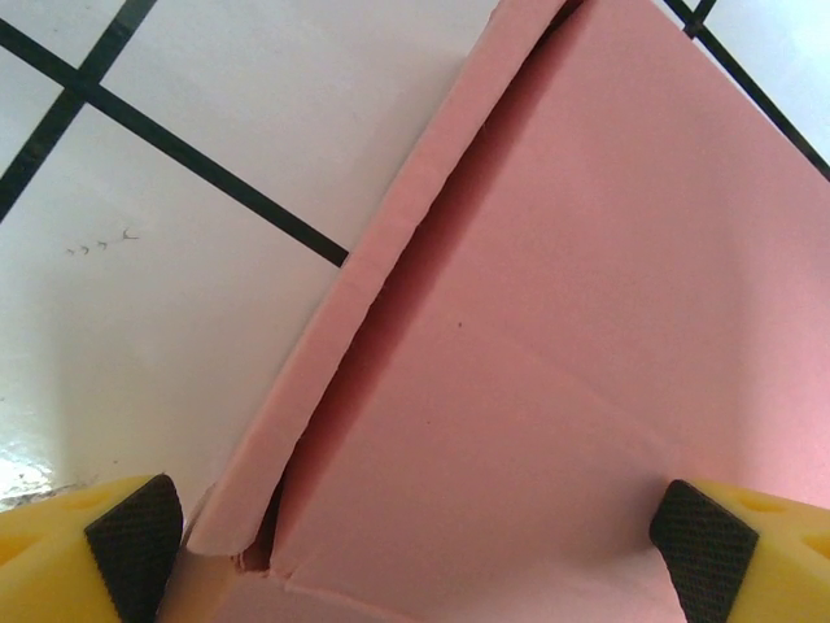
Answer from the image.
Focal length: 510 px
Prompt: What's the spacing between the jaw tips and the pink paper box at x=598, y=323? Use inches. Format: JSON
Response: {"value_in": 1.9}

